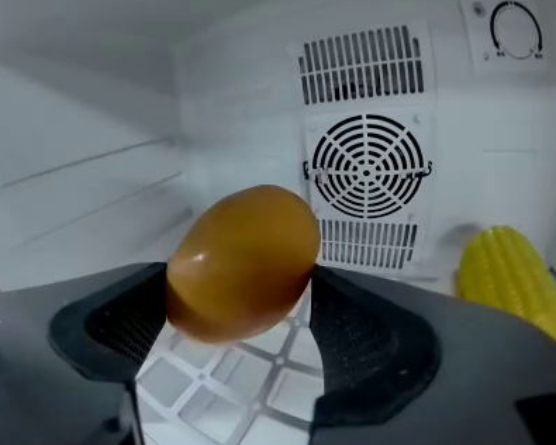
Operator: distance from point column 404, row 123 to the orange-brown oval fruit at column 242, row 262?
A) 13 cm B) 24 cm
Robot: A
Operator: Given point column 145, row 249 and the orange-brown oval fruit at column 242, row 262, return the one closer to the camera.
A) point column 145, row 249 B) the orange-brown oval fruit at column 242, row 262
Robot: B
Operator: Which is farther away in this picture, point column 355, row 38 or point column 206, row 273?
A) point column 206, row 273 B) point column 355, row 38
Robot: B
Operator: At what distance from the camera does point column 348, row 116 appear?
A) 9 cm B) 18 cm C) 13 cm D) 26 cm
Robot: C
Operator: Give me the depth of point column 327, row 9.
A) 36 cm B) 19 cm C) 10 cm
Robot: C
